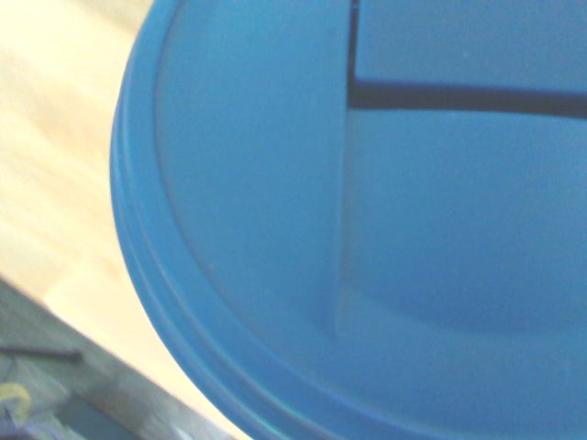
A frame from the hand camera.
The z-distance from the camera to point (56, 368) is 4.8 feet.
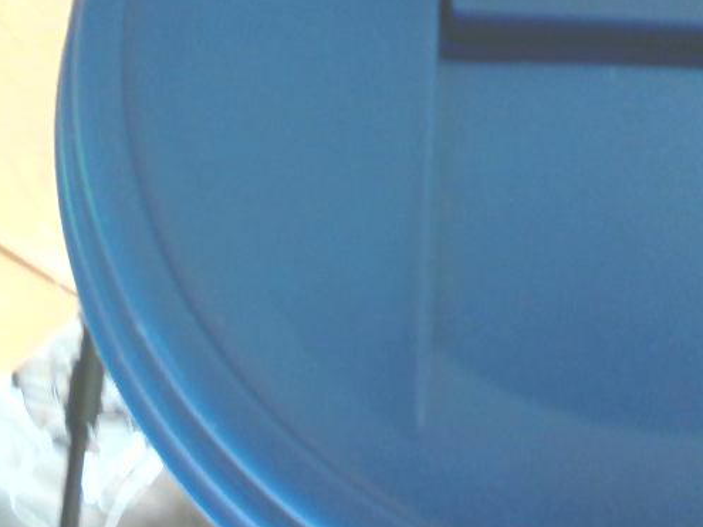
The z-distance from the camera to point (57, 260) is 1.3 feet.
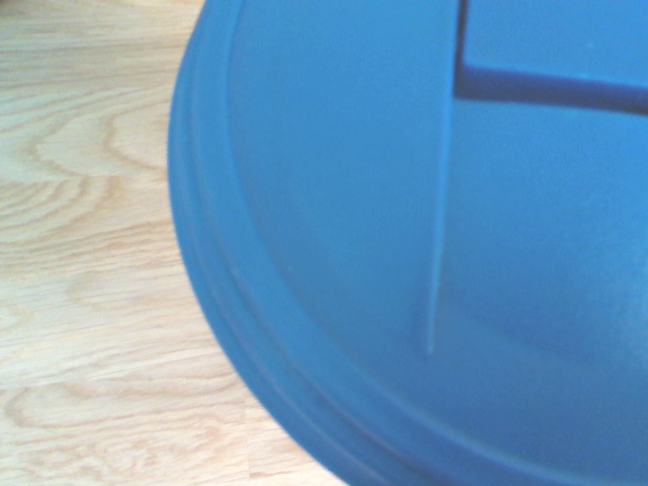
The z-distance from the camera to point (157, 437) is 0.9 feet.
